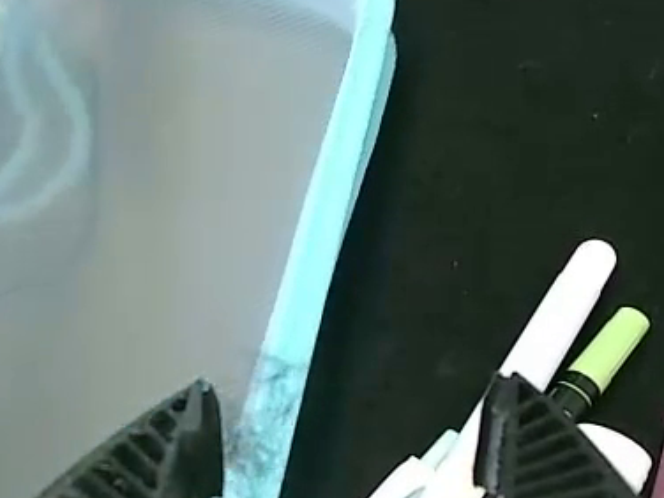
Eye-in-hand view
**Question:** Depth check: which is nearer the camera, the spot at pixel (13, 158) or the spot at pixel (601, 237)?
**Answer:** The spot at pixel (13, 158).

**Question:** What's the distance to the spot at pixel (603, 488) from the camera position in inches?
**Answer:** 3.3 in.

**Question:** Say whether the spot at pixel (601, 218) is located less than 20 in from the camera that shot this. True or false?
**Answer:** True.

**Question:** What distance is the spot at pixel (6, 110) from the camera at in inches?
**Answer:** 8.4 in.

